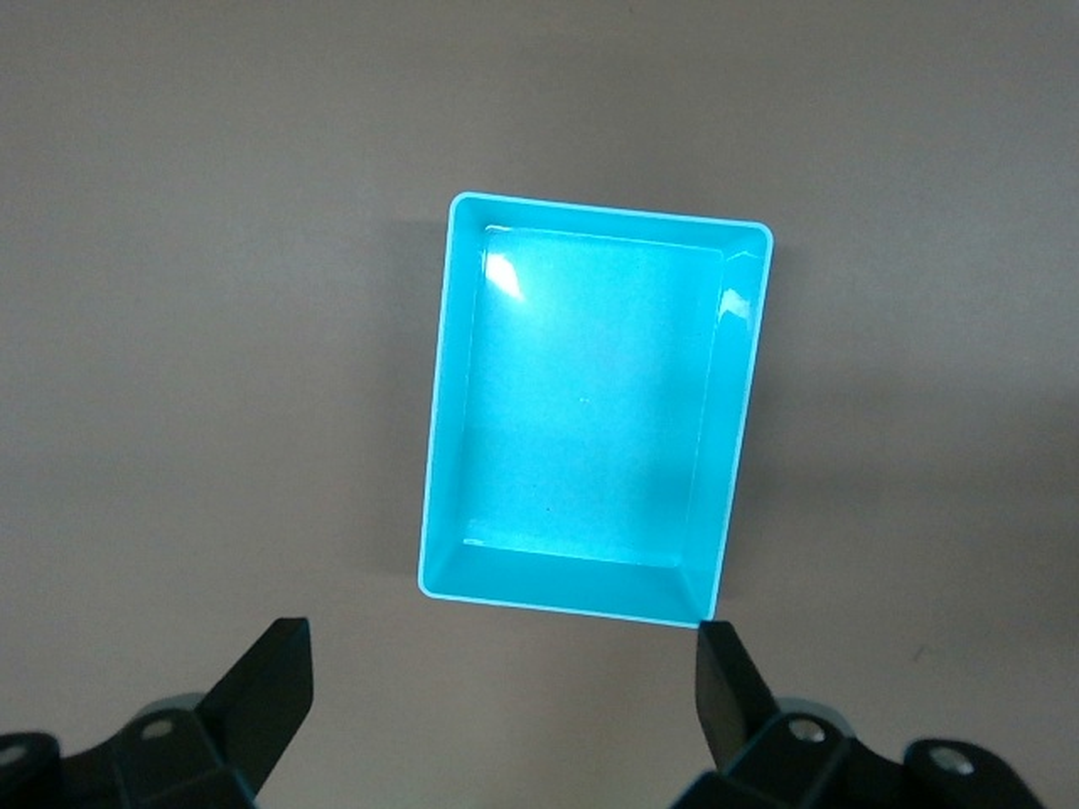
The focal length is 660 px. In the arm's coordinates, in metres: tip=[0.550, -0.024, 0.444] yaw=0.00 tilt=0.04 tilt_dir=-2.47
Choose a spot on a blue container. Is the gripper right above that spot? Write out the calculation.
Blue container: pixel (440, 407)
Spot straight below the gripper: (548, 424)
Error right in the image ~ -0.085 m
Error up in the image ~ 0.026 m
Image right, in the arm's axes = (cos(yaw), sin(yaw)) = (cos(0.00), sin(0.00)) = (1.000, 0.000)
Image up, in the arm's axes = (-sin(yaw), cos(yaw)) = (0.000, 1.000)
Move = error right * image right + error up * image up = -0.085 * (1.000, 0.000) + 0.026 * (0.000, 1.000) = (-0.085, 0.026) m
Target = tip + move = (0.550, -0.024) + (-0.085, 0.026) = (0.465, 0.002) m
Distance to move = sqrt((-0.085)**2 + 0.026**2) = 0.089 m
Lined up (within 0.02 m)? 0.089 >= 0.02, so no
